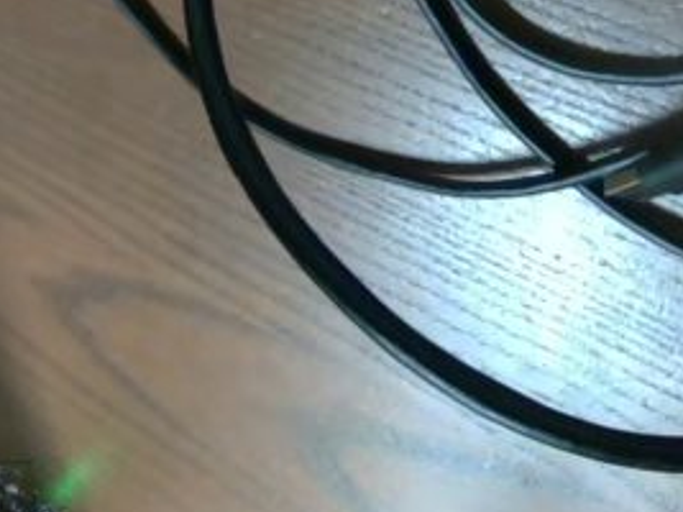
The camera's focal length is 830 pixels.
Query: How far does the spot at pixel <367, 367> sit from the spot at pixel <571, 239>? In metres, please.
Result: Approximately 0.085 metres
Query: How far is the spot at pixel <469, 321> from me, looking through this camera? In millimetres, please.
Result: Approximately 237 millimetres
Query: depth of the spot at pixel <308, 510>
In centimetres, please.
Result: Approximately 31.4 centimetres
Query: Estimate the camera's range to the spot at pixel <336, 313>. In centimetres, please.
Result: Approximately 26.1 centimetres
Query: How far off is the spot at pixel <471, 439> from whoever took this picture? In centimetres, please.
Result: Approximately 25.7 centimetres
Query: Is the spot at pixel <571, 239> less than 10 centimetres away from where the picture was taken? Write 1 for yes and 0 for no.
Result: 0
